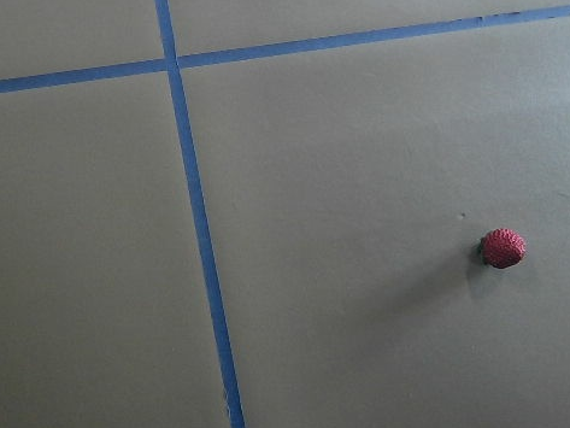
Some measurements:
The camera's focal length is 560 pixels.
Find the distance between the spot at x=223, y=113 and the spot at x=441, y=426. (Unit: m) Close to 0.289 metres.
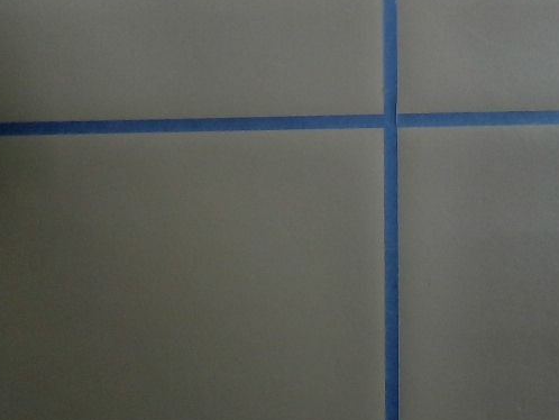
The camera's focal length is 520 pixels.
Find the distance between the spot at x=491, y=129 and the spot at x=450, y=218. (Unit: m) Close to 0.069 metres.
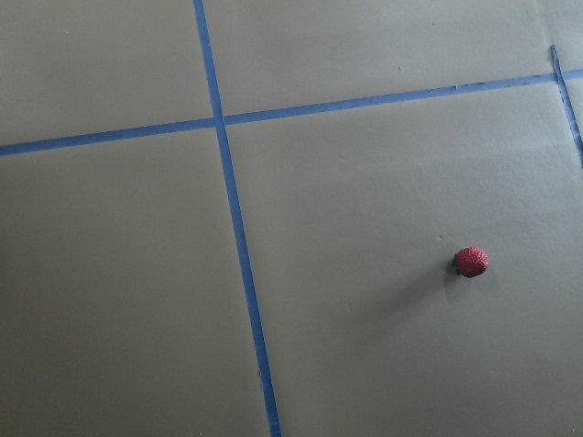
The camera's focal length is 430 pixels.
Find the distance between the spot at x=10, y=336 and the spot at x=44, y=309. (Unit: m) Close to 0.036 metres.
